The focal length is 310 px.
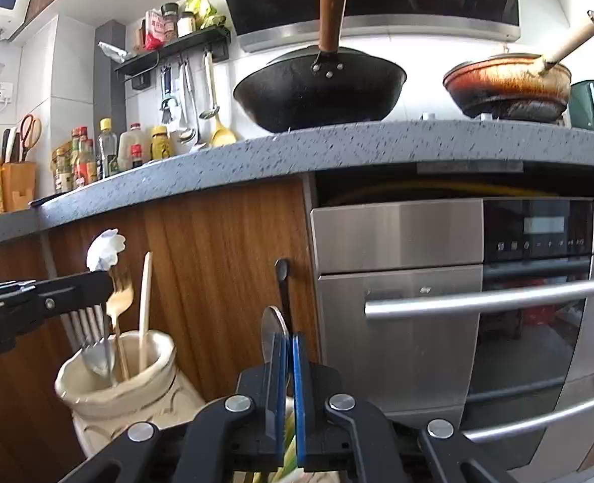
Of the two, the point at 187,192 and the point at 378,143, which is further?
the point at 187,192

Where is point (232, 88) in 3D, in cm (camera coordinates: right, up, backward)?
(-19.8, 48.5, -87.8)

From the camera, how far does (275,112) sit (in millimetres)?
534

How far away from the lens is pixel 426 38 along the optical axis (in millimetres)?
750

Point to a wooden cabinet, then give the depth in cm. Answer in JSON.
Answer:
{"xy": [209, 250], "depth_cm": 37.4}

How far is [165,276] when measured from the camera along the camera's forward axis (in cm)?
39.3

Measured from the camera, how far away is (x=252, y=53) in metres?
0.85

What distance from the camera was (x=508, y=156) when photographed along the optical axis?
0.26 meters

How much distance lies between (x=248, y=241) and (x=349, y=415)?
0.30m

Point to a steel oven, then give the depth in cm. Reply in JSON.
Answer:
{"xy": [481, 320], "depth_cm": 32.8}

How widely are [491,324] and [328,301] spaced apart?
215 millimetres

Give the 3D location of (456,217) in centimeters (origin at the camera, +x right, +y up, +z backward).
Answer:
(17.8, 3.0, -31.4)

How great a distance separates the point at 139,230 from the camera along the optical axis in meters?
0.39

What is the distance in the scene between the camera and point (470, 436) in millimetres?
312

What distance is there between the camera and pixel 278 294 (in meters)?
0.37

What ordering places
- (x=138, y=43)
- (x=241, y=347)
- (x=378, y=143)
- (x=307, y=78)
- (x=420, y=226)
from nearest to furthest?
(x=378, y=143) → (x=420, y=226) → (x=241, y=347) → (x=307, y=78) → (x=138, y=43)

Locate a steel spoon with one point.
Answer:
(272, 328)

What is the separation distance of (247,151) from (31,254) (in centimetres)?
43.4

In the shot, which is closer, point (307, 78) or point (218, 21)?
point (307, 78)

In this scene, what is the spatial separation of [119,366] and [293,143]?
25.4 cm
